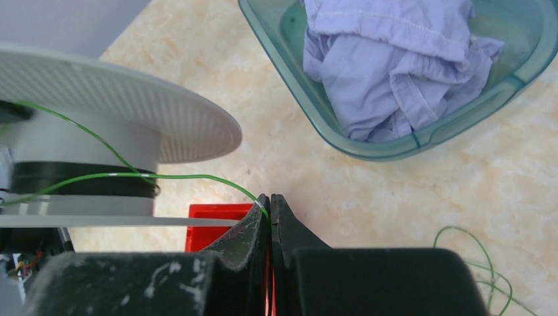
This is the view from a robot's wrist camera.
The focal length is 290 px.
range to the spot at pixel (71, 73): 12.0 centimetres
the spot at pixel (73, 187) observed depth: 15.0 centimetres
the spot at pixel (154, 153) distance to camera: 18.8 centimetres
farther object (the spot at pixel (362, 183) | the spot at pixel (87, 188)): the spot at pixel (362, 183)
closest to lens, the spot at pixel (388, 239) or the spot at pixel (270, 187): the spot at pixel (388, 239)
range the spot at pixel (87, 188) to the spot at pixel (362, 183): 29.2 centimetres
